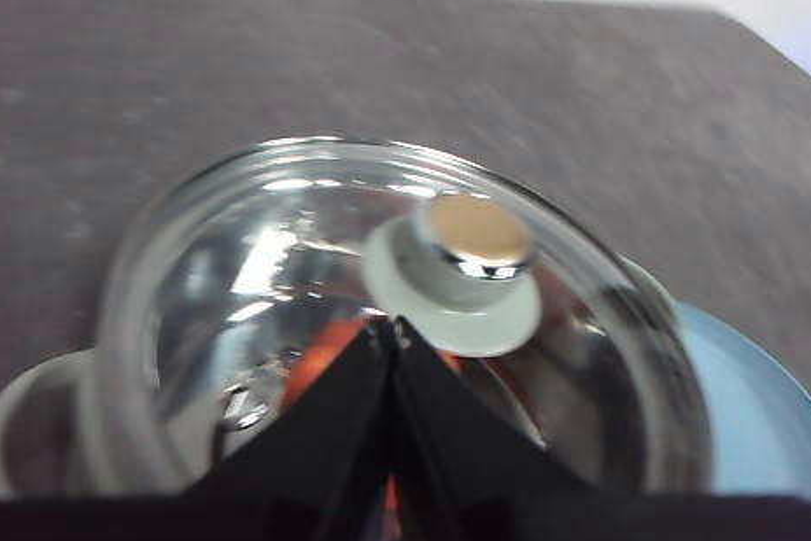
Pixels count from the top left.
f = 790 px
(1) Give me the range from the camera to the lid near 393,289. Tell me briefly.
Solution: Somewhere near 11.1 inches.
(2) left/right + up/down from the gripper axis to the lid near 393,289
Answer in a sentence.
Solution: Shift 0.1 inches to the right and 2.5 inches down.
